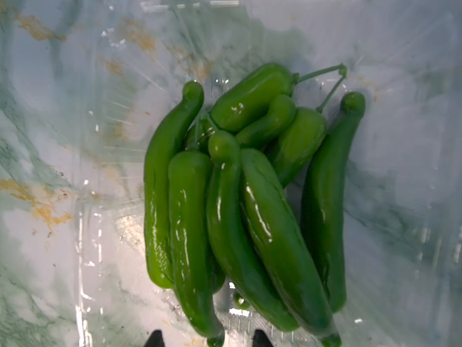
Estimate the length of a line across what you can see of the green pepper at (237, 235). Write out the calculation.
Physical span: about 7.7 cm
Opposite edges: (209, 148), (265, 318)
Span in the image = sqrt((265 - 209)^2 + (318 - 148)^2) = 179 px
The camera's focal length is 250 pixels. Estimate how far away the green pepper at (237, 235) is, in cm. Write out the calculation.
Distance = focal length * physical span / span in the image = 250 * 7.7 / 179 = 10.8 cm
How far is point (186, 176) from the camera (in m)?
0.10
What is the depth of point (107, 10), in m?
0.15
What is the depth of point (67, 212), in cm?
16.5
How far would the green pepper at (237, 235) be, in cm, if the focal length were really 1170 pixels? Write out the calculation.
Distance = focal length * physical span / span in the image = 1170 * 7.7 / 179 = 50.3 cm
